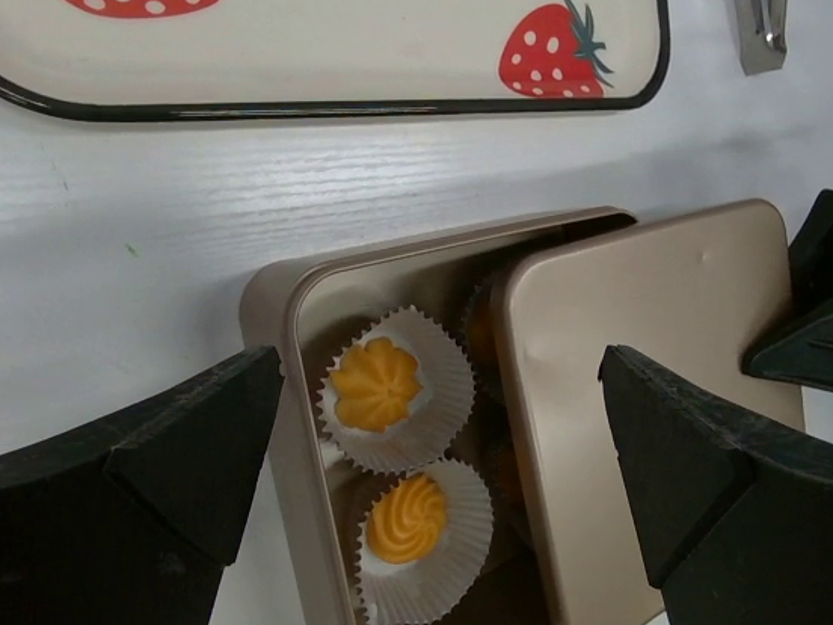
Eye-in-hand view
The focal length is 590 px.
Q: If the robot picked up the strawberry-print tray at (115,18), would it need to carry it left or right to reach the lid at (685,290)?
A: right
Q: With respect to the picture, does the lid at (685,290) head down or up to reach the strawberry-print tray at (115,18)?
A: up
